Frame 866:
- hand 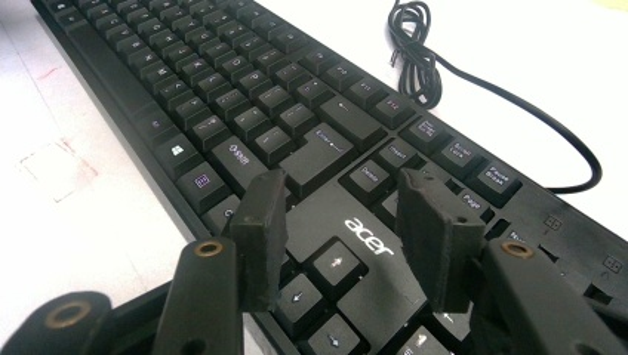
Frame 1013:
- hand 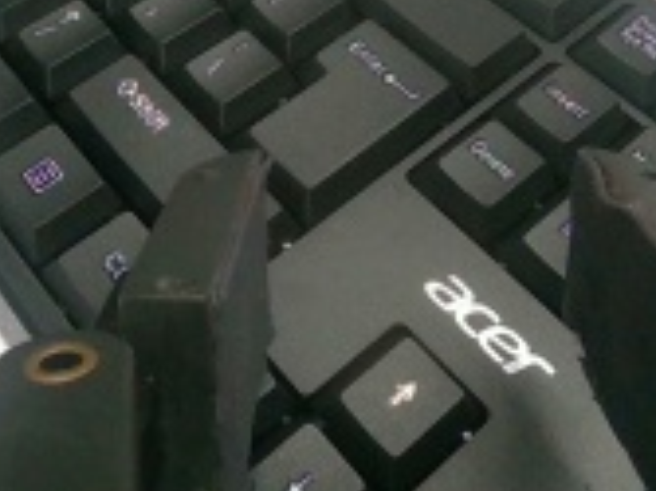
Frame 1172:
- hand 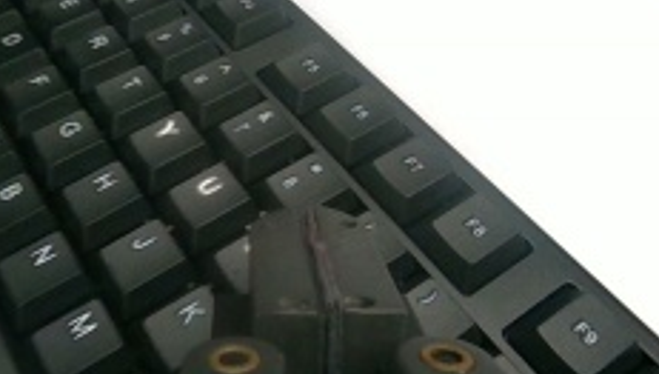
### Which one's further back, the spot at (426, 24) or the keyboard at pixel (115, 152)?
The spot at (426, 24)

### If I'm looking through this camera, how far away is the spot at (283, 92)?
0.155 metres

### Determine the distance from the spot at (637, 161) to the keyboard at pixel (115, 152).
0.137 metres

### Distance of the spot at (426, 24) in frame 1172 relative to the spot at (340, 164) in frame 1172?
0.080 metres

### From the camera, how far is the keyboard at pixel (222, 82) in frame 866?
0.181 metres

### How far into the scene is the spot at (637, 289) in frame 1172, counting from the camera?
0.154 metres

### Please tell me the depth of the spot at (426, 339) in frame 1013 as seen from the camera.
0.131 metres

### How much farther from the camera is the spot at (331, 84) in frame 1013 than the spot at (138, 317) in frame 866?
0.087 metres

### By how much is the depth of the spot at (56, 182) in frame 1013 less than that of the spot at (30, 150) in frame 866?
0.038 metres

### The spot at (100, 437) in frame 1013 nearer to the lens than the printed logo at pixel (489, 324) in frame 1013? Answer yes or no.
Yes

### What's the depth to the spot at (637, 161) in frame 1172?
0.178 metres

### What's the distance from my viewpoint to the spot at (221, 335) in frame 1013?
0.076 metres

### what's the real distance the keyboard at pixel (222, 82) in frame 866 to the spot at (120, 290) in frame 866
0.116 metres

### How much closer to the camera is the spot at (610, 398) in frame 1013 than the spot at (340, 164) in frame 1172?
0.054 metres

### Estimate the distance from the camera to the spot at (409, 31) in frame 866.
0.245 metres

